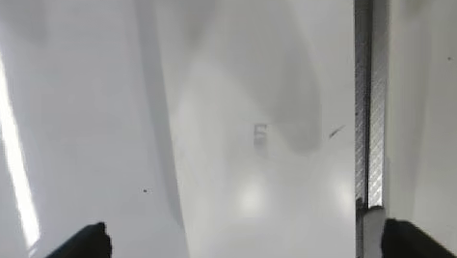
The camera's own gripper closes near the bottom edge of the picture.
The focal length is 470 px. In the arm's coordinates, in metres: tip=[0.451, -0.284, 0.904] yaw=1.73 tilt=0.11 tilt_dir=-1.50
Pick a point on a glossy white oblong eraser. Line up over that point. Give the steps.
Glossy white oblong eraser: at (260, 124)
Where the gripper would land: (256, 169)
Error right in the picture ~ 0.002 m
Error up in the picture ~ 0.017 m
Picture right, in the arm's axes = (cos(yaw), sin(yaw)) = (cos(1.73), sin(1.73)) = (-0.159, 0.987)
Picture up, in the arm's axes = (-sin(yaw), cos(yaw)) = (-0.987, -0.159)
Move = error right * picture right + error up * picture up = 0.002 * (-0.159, 0.987) + 0.017 * (-0.987, -0.159) = (-0.017, -0.001) m
New position = tip + move = (0.451, -0.284) + (-0.017, -0.001) = (0.434, -0.285) m
Distance to move = sqrt((-0.017)**2 + (-0.001)**2) = 0.017 m
Already lined up (within 0.02 m)? 0.017 < 0.02, so yes
